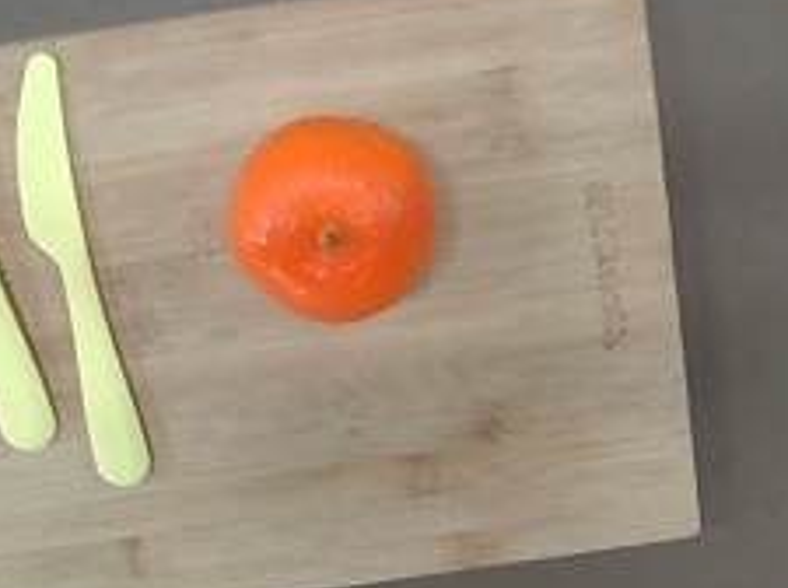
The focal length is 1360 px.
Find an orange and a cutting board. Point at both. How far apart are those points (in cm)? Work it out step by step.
Orange: pixel (330, 215), depth ≈ 47.0 cm
Cutting board: pixel (260, 285), depth ≈ 48.2 cm
Offset across the image ≈ 3.6 cm
Depth offset = 48.2 - 47.0 = 1.2 cm
Straight-line distance = √(offset across the image² + depth offset²) = √(3.6² + 1.2²) = 3.8 cm
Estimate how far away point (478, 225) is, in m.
0.528
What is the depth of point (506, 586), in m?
0.573
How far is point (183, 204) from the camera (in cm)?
52.3
